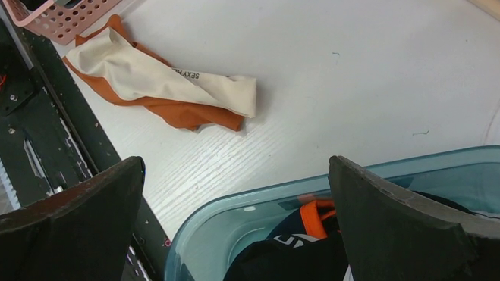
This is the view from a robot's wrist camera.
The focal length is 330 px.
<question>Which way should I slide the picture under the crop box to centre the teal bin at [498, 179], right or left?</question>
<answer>Left</answer>
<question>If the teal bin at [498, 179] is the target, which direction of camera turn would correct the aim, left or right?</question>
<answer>Right</answer>
